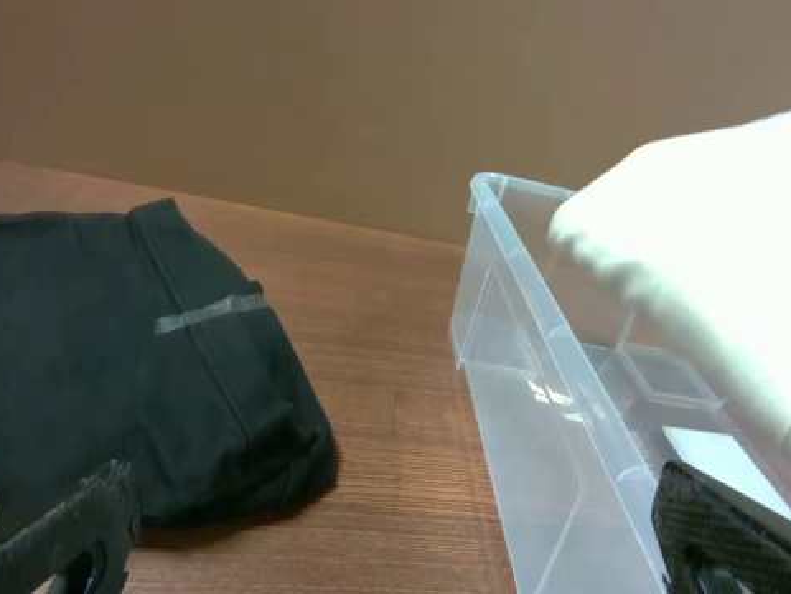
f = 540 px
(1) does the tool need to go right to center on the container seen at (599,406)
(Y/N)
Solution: Y
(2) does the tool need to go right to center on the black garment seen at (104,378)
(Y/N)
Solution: N
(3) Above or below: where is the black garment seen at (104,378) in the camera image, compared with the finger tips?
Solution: above
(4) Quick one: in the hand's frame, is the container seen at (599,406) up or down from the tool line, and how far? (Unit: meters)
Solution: 0.052 m down
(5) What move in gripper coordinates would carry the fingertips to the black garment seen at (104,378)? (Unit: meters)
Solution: 0.154 m to the left, 0.088 m down and 0.160 m forward
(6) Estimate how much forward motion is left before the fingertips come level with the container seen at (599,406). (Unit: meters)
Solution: 0.091 m
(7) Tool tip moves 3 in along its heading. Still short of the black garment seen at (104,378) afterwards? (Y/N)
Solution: Y
